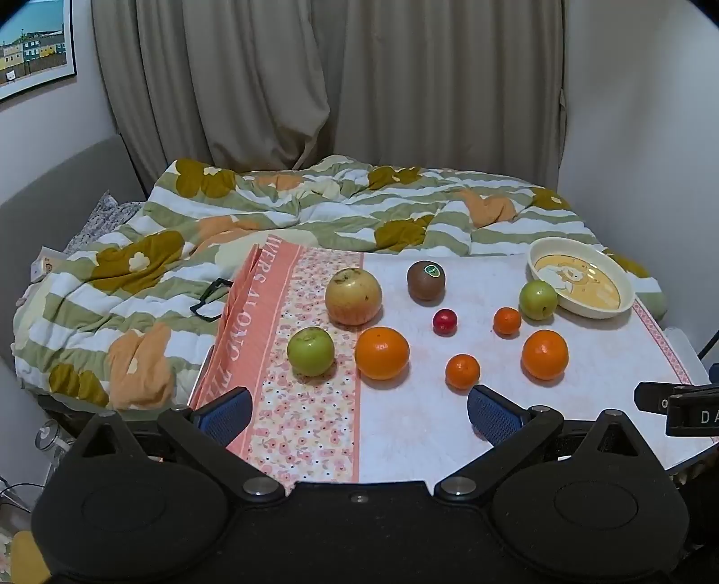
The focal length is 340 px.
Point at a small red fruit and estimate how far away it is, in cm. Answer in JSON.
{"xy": [445, 319], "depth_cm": 39.7}
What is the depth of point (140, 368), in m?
0.627
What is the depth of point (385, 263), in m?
0.529
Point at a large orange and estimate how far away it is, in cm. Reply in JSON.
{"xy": [383, 349], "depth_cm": 33.9}
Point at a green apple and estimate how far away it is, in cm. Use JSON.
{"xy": [310, 347], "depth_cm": 34.5}
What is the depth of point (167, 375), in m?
0.619
